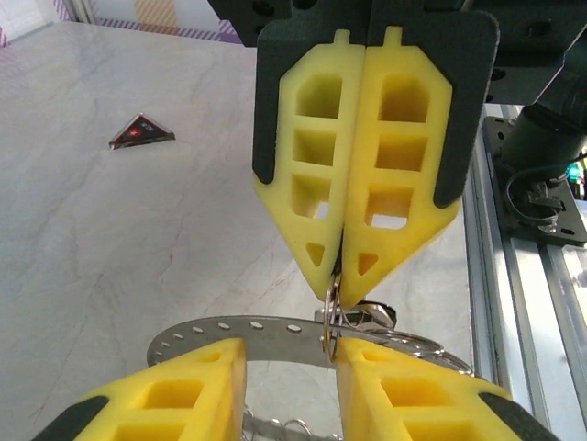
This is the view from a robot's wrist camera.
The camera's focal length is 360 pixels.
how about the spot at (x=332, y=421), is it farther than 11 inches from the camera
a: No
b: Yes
a

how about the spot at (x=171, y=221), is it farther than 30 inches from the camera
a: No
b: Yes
a

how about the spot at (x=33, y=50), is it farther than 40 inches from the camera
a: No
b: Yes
a

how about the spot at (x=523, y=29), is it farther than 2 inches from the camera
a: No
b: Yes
b

